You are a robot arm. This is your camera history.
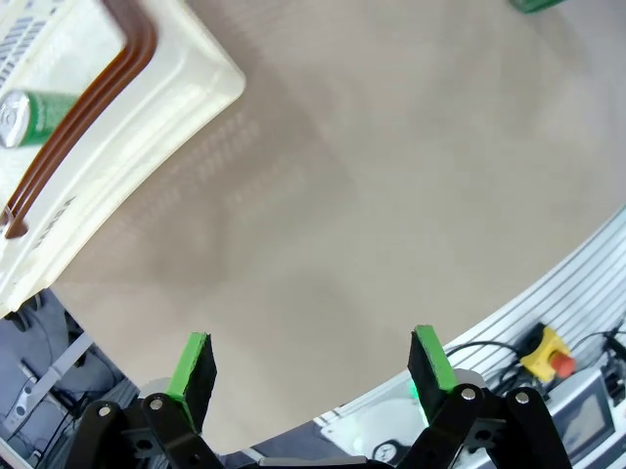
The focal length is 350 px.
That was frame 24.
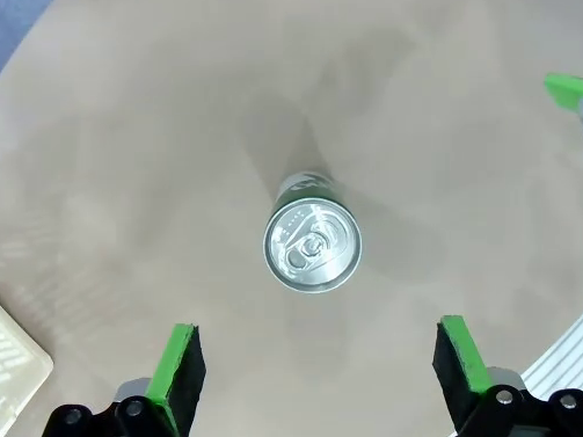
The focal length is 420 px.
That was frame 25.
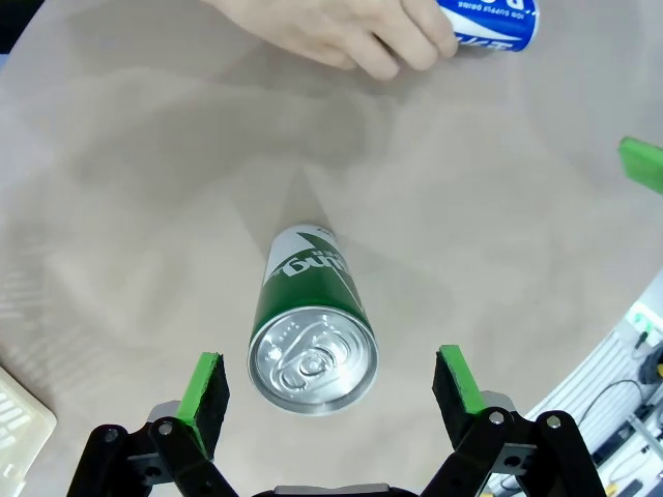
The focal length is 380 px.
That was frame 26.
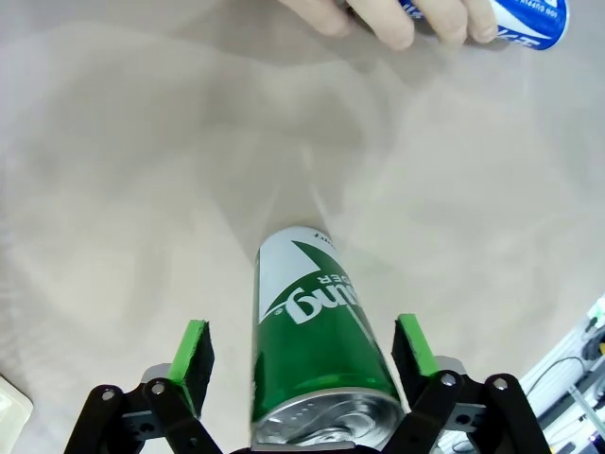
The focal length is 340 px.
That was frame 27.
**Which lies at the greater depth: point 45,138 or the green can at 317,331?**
point 45,138

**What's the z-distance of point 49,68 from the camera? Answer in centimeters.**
15.1 cm

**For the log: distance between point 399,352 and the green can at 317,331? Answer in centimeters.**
4.0 cm

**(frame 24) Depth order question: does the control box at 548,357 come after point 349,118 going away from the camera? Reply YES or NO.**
YES

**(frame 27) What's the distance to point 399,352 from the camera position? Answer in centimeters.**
12.9 cm

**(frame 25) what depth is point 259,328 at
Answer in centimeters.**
37.4 cm

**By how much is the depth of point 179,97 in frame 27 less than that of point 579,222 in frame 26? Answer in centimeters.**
10.9 cm

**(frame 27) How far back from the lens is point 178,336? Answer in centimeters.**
23.1 cm

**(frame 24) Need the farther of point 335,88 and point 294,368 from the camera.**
point 294,368

